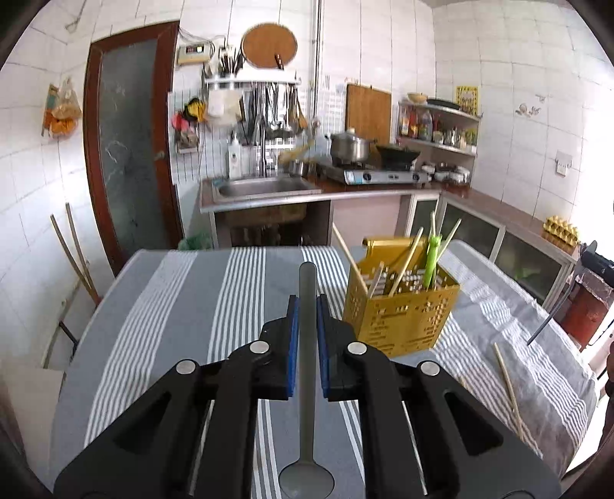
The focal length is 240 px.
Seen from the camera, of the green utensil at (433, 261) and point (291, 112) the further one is point (291, 112).
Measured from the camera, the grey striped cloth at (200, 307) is three hundred ninety-five millimetres away.
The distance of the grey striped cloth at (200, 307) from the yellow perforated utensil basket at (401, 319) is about three hundred forty-one millimetres.
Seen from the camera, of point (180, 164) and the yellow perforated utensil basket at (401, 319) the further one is point (180, 164).
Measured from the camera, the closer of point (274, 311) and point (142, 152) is point (274, 311).
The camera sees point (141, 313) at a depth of three hundred fifty-one millimetres.
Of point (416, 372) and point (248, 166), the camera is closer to point (416, 372).
